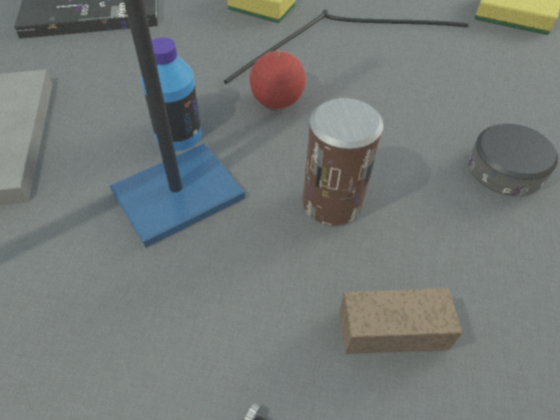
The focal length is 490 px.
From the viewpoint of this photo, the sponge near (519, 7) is twenty-nine inches away.
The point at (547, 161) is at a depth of twenty-one inches.
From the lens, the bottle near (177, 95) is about twenty-one inches away.
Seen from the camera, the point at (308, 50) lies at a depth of twenty-nine inches.
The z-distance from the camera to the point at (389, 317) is seventeen inches.
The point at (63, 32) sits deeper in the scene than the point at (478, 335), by eleven inches.
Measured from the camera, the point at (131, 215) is twenty inches away.
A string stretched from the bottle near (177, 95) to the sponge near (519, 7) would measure twenty-one inches.
